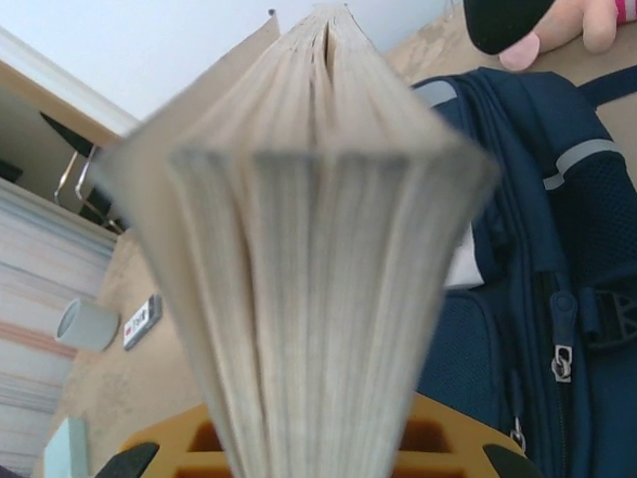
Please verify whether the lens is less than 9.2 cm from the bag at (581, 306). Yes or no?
no
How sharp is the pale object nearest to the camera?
It is blurry, particularly at its nearer edges.
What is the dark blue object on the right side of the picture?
A backpack
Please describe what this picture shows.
A pale object resembling a thick stack of pages is held up close to the camera by an orange gripper, with a dark blue backpack, part of a plush toy and a few small items on a tan surface behind it.
